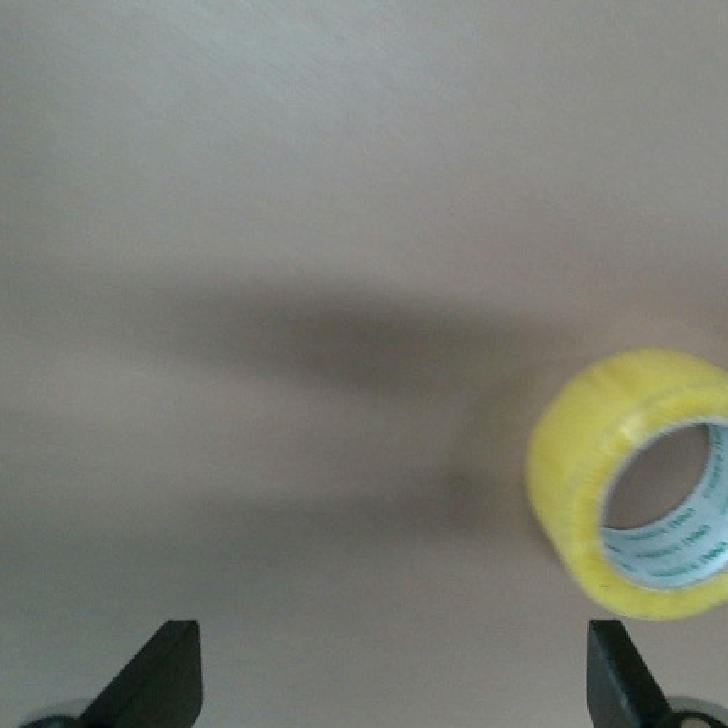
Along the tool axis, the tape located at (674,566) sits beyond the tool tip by 13 cm.
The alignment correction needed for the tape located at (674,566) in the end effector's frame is 12 cm right and 3 cm down.
